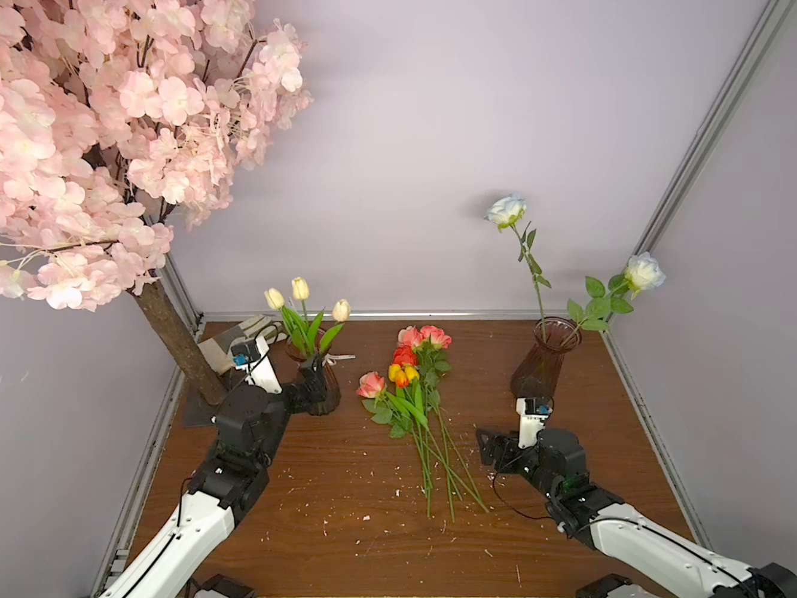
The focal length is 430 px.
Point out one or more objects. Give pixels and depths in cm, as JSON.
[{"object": "red tulip", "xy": [405, 356], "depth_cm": 107.8}]
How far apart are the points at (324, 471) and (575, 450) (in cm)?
51.7
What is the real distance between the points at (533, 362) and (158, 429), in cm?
90.7
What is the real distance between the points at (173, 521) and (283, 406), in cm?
21.5
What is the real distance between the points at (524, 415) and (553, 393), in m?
0.290
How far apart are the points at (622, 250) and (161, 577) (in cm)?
118.8
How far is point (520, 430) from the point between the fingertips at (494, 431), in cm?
10.1
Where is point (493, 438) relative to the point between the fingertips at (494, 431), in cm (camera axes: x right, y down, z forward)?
-2.8, -0.6, -9.7
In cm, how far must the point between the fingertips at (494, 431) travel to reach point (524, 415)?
10.8
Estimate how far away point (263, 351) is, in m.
0.652
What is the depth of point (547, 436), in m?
0.682
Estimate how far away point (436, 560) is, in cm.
82.5
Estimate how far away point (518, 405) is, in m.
0.796
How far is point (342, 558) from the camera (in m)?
0.826
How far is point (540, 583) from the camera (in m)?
0.803
